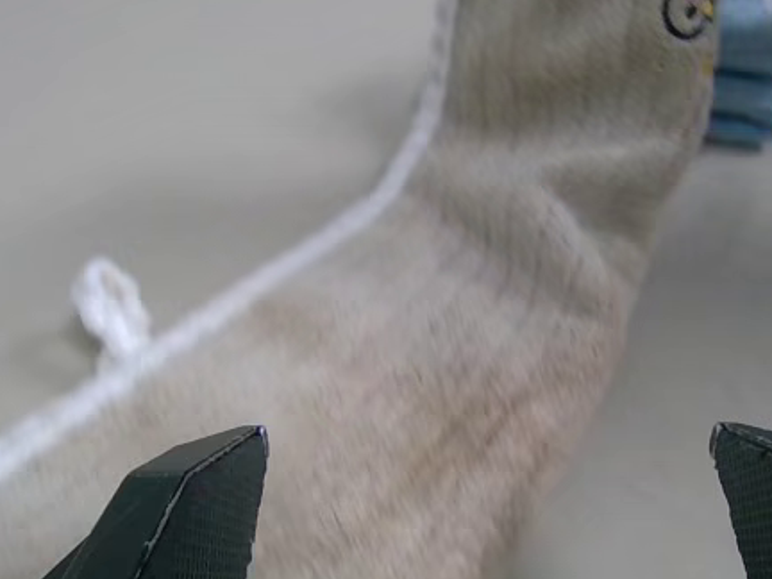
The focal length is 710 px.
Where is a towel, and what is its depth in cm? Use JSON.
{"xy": [755, 108], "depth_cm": 32.1}
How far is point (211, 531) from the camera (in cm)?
8.2
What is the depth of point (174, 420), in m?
0.161
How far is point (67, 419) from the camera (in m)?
0.164
